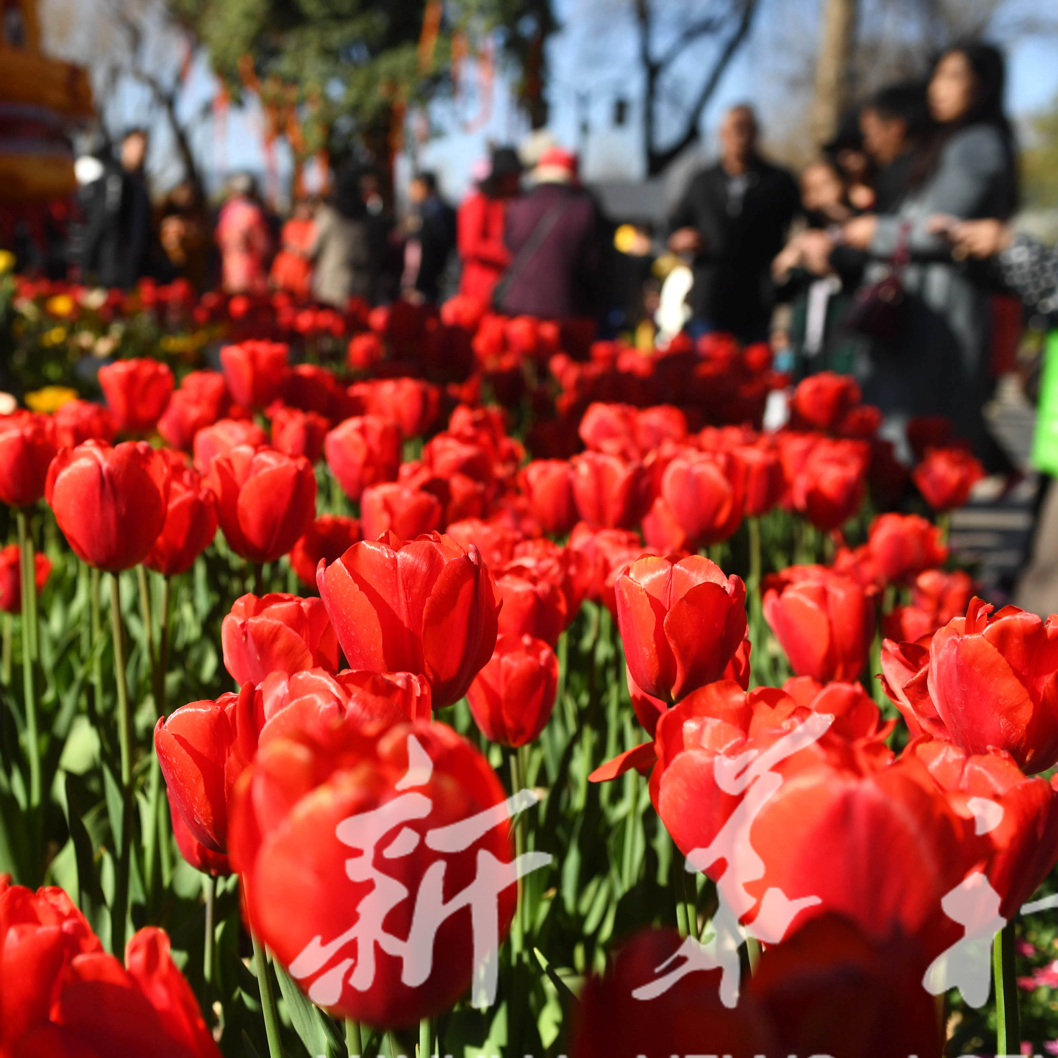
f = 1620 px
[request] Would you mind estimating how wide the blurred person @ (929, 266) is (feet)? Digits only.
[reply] 1.3
